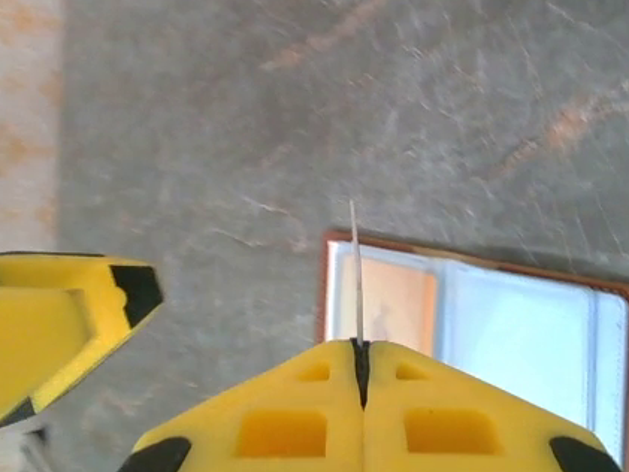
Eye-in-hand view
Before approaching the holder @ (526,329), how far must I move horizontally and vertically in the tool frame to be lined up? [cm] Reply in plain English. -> The alignment correction needed for the holder @ (526,329) in the gripper's frame is 5.5 centimeters to the right and 7.1 centimeters down.
